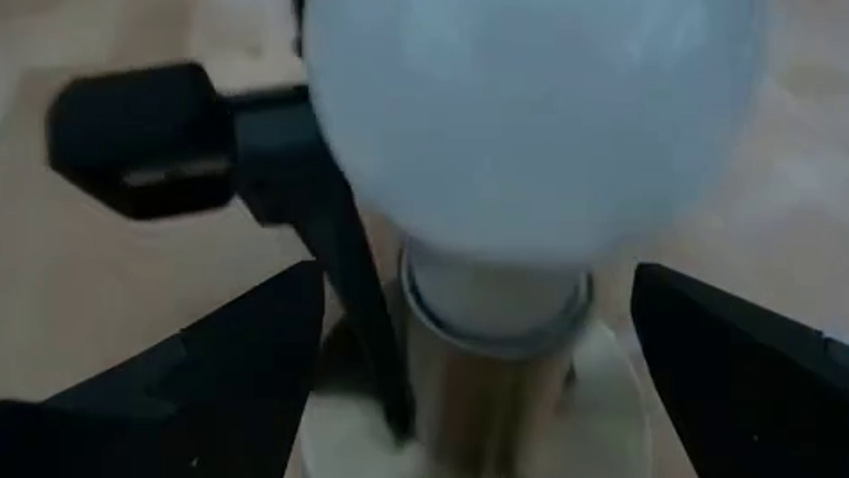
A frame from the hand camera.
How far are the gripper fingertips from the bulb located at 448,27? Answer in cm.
5.8
